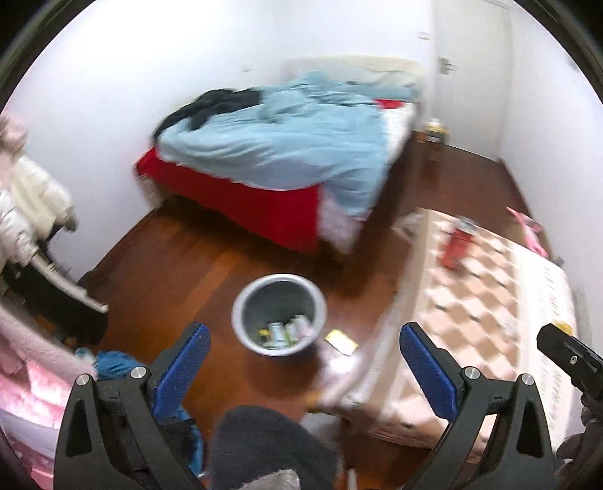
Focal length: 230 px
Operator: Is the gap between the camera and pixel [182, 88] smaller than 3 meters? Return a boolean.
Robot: True
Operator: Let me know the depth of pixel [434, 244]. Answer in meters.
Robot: 0.509 meters.
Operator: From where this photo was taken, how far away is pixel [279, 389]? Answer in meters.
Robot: 0.708 meters.
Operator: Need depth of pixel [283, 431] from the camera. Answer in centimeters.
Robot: 25.5 centimeters.
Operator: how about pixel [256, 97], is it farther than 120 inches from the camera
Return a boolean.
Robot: False
